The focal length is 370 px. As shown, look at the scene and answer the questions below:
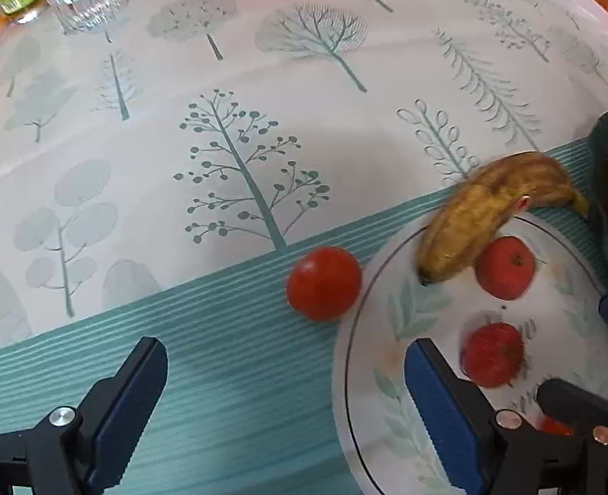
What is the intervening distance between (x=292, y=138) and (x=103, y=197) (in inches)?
4.98

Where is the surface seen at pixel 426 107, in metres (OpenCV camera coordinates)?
(0.090, -0.101, 0.241)

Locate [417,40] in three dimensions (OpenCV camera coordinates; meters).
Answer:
(0.101, -0.178, 0.271)

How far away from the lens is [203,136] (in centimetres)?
22.4

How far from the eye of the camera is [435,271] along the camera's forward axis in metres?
0.17

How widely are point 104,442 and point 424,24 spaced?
367 mm

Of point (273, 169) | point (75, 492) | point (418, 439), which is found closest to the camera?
point (75, 492)

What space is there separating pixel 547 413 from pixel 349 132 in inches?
7.69

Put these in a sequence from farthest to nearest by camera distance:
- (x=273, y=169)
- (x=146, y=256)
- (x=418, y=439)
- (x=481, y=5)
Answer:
(x=481, y=5), (x=273, y=169), (x=146, y=256), (x=418, y=439)

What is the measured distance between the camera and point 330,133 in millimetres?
227

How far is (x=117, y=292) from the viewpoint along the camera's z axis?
0.18 metres

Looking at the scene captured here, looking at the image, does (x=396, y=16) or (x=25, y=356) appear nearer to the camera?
(x=25, y=356)

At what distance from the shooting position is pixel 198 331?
0.589 ft

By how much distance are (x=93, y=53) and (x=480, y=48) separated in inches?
14.02

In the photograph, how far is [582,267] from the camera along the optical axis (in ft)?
0.66

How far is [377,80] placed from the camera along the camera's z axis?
0.25 meters

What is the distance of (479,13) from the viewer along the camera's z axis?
0.30m

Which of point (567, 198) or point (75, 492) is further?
point (567, 198)

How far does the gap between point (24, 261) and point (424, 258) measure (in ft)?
0.80

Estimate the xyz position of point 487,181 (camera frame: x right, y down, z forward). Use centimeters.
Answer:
(10.2, -3.7, 18.3)

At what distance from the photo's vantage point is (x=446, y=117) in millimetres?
239

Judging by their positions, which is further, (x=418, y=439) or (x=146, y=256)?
(x=146, y=256)

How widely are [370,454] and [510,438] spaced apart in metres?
0.11
